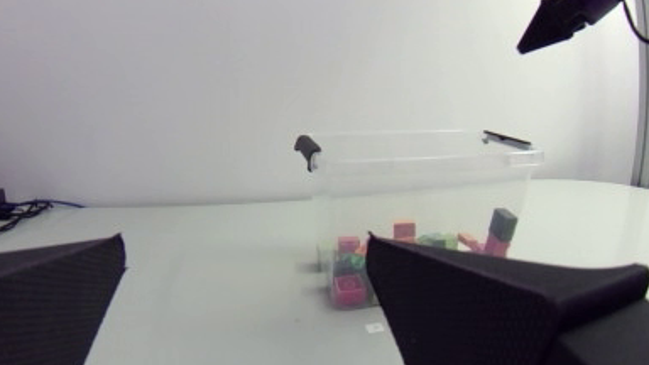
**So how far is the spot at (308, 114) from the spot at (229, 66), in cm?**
~19.2 centimeters

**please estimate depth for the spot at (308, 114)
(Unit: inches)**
~31.2 inches

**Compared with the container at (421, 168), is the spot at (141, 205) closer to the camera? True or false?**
false

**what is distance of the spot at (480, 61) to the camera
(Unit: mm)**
~861 millimeters

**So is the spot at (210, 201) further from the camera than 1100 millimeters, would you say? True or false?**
false

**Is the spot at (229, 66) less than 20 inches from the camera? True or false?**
false

